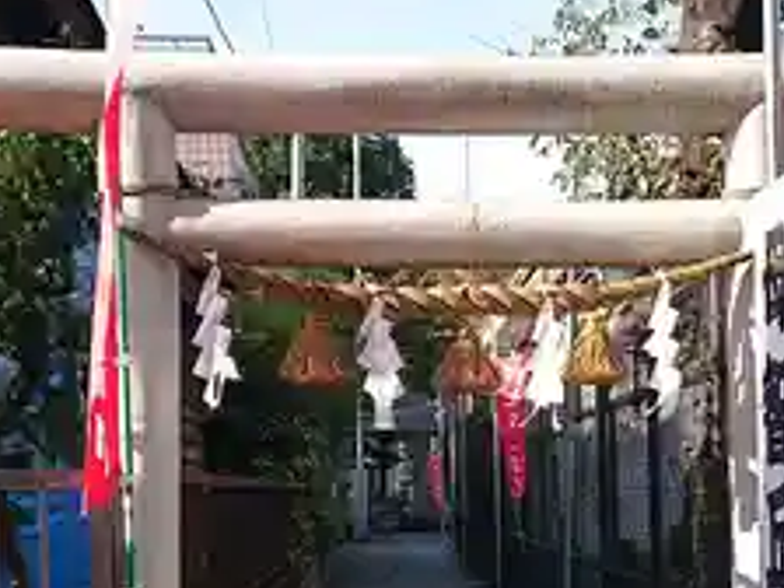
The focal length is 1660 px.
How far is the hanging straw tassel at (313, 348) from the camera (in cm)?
697.3
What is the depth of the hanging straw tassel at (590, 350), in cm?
707.0
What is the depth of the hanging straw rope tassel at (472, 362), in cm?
766.8
